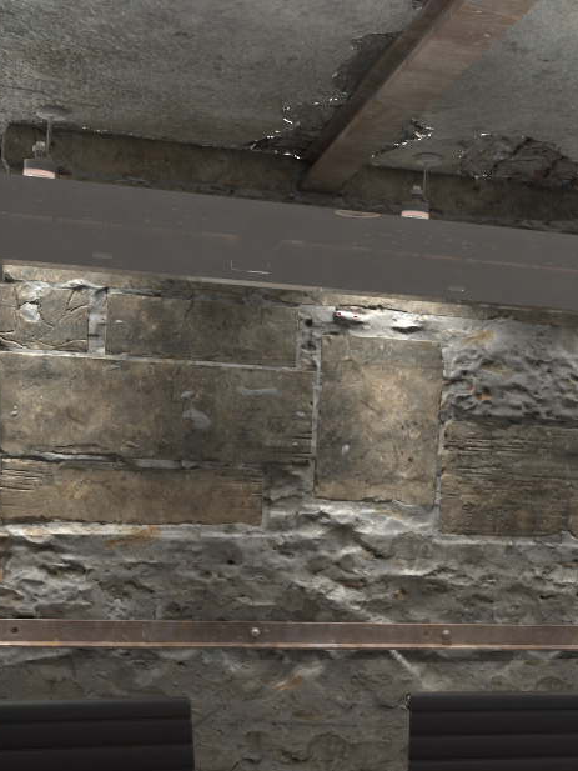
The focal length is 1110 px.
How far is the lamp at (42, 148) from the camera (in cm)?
274.3
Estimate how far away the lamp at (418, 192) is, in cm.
299.0
